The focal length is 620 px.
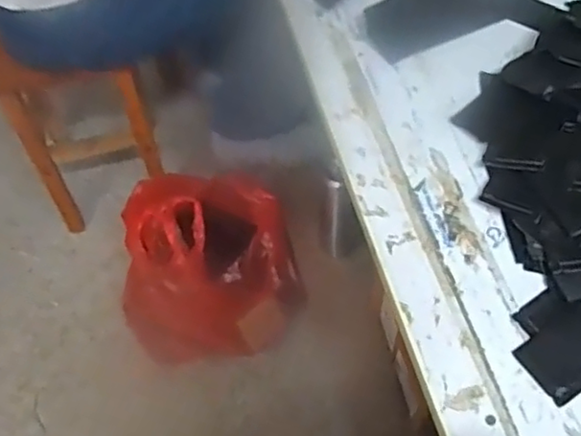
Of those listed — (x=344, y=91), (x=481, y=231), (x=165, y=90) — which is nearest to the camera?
(x=481, y=231)

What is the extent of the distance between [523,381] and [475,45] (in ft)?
1.19

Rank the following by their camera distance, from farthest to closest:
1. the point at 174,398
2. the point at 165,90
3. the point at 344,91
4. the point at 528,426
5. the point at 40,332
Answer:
the point at 165,90, the point at 40,332, the point at 174,398, the point at 344,91, the point at 528,426

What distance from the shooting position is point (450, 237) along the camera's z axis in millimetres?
534

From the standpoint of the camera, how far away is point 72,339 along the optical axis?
4.428 feet

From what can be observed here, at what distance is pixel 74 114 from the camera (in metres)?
1.70

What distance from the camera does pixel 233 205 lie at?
1.19 meters

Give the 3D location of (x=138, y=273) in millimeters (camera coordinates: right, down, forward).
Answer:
(-297, 116, 1234)

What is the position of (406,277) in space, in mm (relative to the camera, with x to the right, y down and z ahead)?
(98, 52, 514)

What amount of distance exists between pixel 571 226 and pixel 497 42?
0.783 feet

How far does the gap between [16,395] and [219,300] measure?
0.48 m

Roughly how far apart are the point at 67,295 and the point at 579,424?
1.20 m

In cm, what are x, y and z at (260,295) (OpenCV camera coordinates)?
(-5.7, 15.8, 121.3)

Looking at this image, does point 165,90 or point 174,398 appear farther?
point 165,90

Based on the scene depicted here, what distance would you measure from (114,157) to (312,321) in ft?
2.30

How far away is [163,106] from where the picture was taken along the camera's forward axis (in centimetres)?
162.9

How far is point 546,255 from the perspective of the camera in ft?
1.66

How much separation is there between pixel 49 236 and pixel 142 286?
14.19 inches

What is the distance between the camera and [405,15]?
0.68 metres

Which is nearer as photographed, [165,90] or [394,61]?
[394,61]

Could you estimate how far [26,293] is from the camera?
1.39 meters

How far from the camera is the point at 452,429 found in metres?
0.44

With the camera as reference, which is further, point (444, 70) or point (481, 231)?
point (444, 70)
